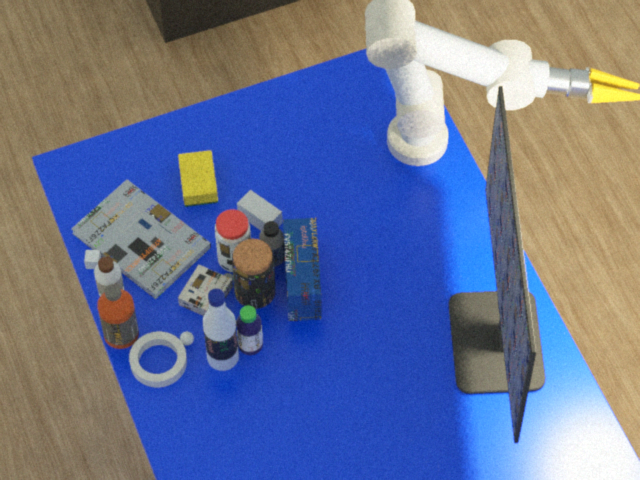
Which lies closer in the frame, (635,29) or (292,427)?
(292,427)

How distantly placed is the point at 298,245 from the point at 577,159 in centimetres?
136.0

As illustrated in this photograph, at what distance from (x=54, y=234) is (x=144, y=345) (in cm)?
113.1

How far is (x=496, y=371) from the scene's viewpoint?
134.12 inches

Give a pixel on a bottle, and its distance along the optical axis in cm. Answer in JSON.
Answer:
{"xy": [107, 274], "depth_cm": 343.8}

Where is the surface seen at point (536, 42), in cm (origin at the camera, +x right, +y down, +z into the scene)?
(57.8, -52.7, 480.7)

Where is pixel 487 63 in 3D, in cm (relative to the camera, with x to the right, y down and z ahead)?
(32.3, -34.0, 346.6)

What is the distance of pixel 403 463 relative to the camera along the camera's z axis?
331.7 cm

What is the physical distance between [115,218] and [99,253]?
90 mm

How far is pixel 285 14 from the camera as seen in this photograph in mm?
4864

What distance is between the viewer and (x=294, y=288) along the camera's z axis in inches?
134.11

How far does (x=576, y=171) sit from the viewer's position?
458.4 centimetres

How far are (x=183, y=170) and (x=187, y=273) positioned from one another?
222mm

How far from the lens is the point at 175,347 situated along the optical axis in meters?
3.423

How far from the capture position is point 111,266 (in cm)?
342.8

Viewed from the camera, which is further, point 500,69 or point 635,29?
point 635,29

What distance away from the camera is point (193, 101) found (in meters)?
4.710

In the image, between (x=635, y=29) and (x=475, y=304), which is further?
(x=635, y=29)
